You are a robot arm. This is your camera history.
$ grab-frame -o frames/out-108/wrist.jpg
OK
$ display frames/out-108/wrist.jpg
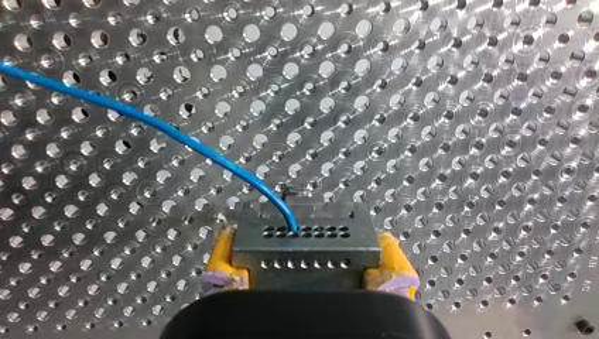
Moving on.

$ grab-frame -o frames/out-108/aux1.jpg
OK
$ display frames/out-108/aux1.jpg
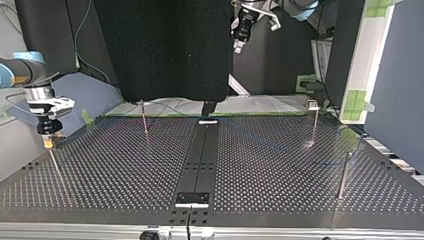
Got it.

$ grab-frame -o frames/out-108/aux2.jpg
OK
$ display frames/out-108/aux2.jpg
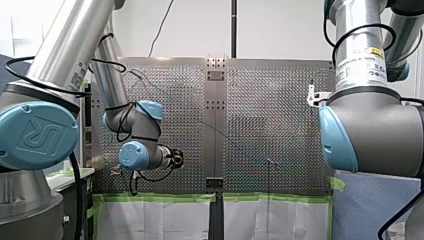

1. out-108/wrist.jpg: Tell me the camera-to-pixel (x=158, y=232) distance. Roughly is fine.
~27 cm
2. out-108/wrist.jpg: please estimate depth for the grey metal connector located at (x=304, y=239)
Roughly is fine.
~12 cm
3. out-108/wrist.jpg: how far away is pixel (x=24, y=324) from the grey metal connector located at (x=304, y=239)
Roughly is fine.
~28 cm
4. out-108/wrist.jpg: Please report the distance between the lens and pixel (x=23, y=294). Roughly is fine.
~29 cm
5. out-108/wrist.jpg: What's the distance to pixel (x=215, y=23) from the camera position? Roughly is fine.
~22 cm
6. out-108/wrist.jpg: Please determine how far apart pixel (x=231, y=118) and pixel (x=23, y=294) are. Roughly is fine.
~19 cm
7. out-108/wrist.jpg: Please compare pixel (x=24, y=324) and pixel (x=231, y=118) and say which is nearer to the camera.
pixel (x=231, y=118)
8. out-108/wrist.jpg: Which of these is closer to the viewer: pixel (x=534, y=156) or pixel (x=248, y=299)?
pixel (x=248, y=299)
